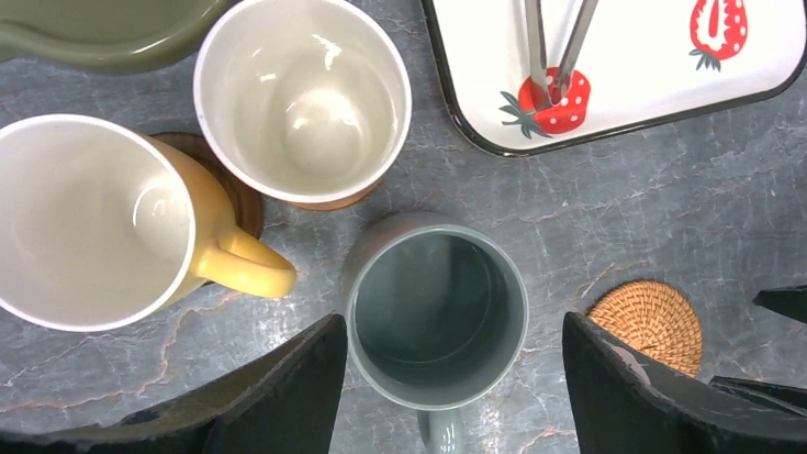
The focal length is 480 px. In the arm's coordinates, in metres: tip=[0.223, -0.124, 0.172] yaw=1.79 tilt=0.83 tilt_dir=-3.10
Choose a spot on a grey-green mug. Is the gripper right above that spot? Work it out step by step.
Grey-green mug: pixel (433, 288)
Spot straight below the gripper: (406, 277)
Gap right in the picture ≈ 0.018 m
Gap up in the picture ≈ -0.008 m
Picture right, in the arm's axes = (cos(yaw), sin(yaw)) = (cos(1.79), sin(1.79)) = (-0.217, 0.976)
Picture up, in the arm's axes = (-sin(yaw), cos(yaw)) = (-0.976, -0.217)
Move = gap right × picture right + gap up × picture up = 0.018 × (-0.217, 0.976) + (-0.008) × (-0.976, -0.217) = (0.004, 0.019) m
Goal = tip + move = (0.223, -0.124) + (0.004, 0.019) = (0.227, -0.105) m
Length of the move = √(0.004² + 0.019²) = 0.019 m
Lined up (within 0.02 m)? 0.019 < 0.02, so yes
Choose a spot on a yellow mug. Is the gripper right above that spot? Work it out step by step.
Yellow mug: pixel (113, 233)
Spot straight below the gripper: (406, 277)
Gap right in the picture ≈ -0.150 m
Gap up in the picture ≈ 0.028 m
Picture right, in the arm's axes = (cos(yaw), sin(yaw)) = (cos(1.79), sin(1.79)) = (-0.217, 0.976)
Picture up, in the arm's axes = (-sin(yaw), cos(yaw)) = (-0.976, -0.217)
Move = gap right × picture right + gap up × picture up = -0.150 × (-0.217, 0.976) + 0.028 × (-0.976, -0.217) = (0.005, -0.152) m
Goal = tip + move = (0.223, -0.124) + (0.005, -0.152) = (0.228, -0.276) m
Length of the move = √(0.005² + (-0.152)²) = 0.152 m
Lined up (within 0.02 m)? 0.152 ≥ 0.02, so no
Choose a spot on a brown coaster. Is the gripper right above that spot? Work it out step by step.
Brown coaster: pixel (643, 312)
Spot straight below the gripper: (406, 277)
Gap right in the picture ≈ 0.170 m
Gap up in the picture ≈ -0.030 m
Picture right, in the arm's axes = (cos(yaw), sin(yaw)) = (cos(1.79), sin(1.79)) = (-0.217, 0.976)
Picture up, in the arm's axes = (-sin(yaw), cos(yaw)) = (-0.976, -0.217)
Move = gap right × picture right + gap up × picture up = 0.170 × (-0.217, 0.976) + (-0.030) × (-0.976, -0.217) = (-0.008, 0.172) m
Goal = tip + move = (0.223, -0.124) + (-0.008, 0.172) = (0.215, 0.048) m
Length of the move = √((-0.008)² + 0.172²) = 0.172 m
Lined up (within 0.02 m)? 0.172 ≥ 0.02, so no
